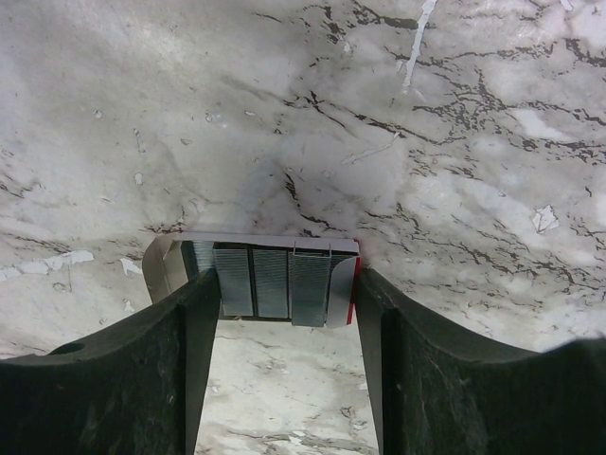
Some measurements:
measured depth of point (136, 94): 4.3 in
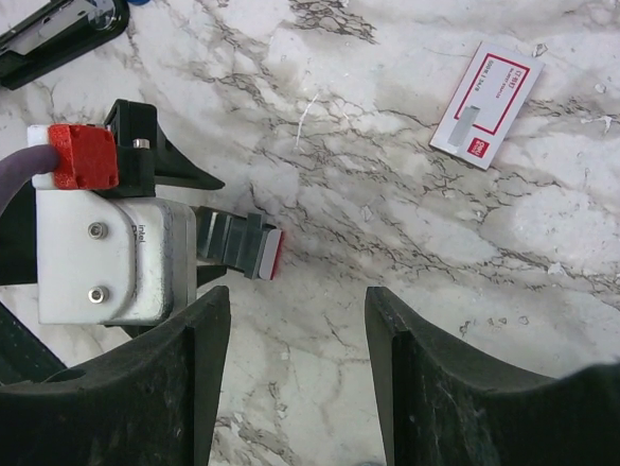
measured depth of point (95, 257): 5.1 in
